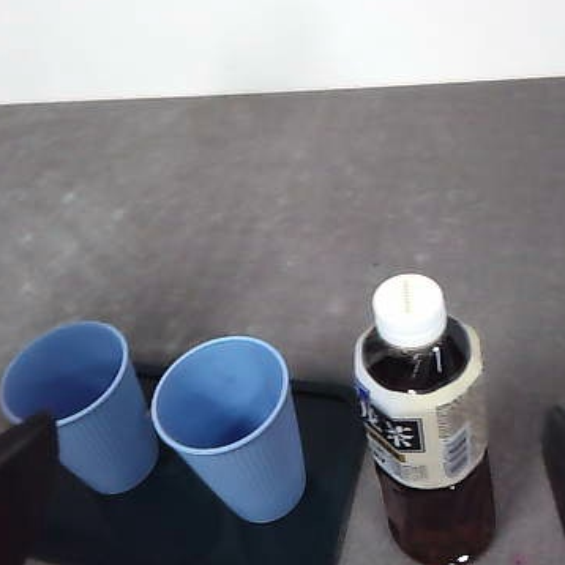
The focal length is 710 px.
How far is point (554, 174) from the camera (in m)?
0.648
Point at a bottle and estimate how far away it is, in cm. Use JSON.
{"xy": [419, 365], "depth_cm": 31.4}
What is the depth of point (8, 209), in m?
0.782
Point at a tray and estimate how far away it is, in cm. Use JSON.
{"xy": [166, 532], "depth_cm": 47.0}
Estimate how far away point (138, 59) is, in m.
0.864
